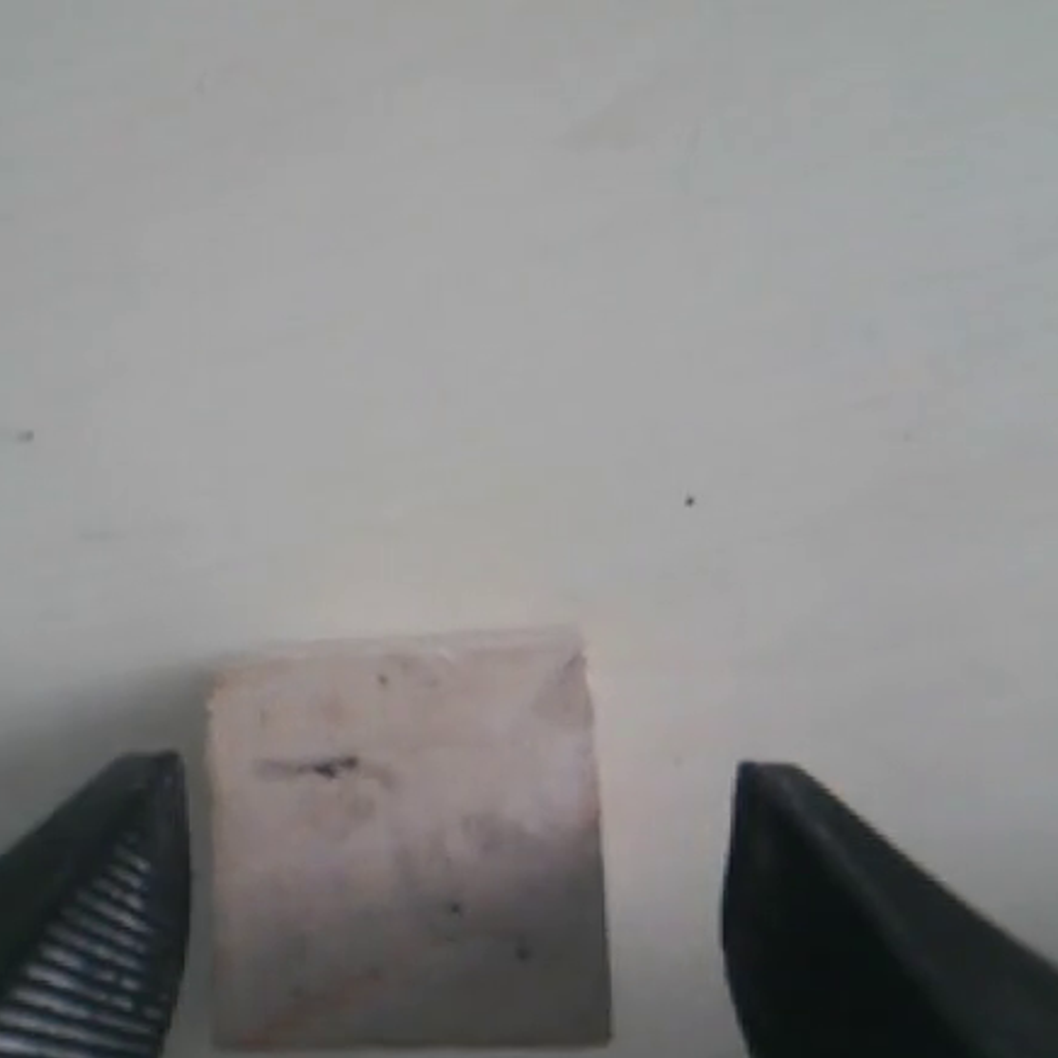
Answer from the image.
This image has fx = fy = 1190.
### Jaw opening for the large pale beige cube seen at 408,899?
3.8 cm

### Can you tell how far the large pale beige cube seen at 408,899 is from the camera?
11.7 cm

